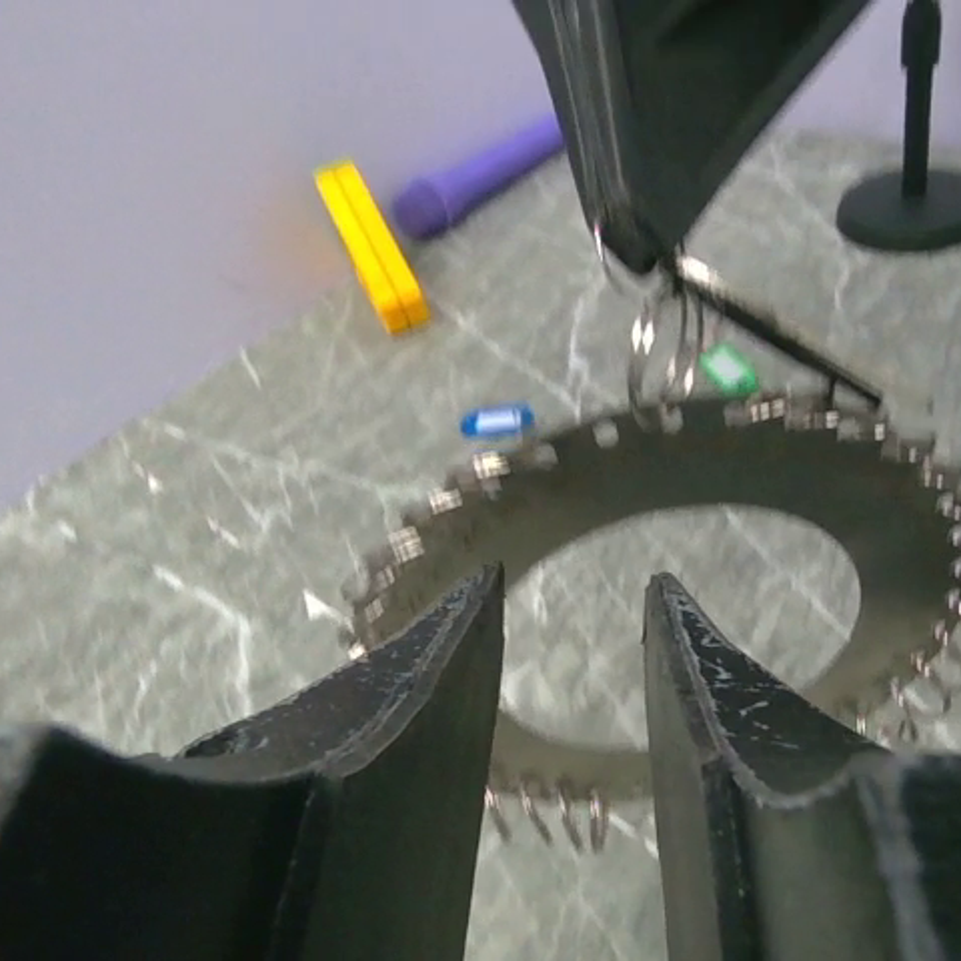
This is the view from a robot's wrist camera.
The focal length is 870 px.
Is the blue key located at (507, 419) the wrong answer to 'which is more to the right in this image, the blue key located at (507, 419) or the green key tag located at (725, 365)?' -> yes
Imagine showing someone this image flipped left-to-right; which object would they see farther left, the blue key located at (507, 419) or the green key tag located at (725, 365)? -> the green key tag
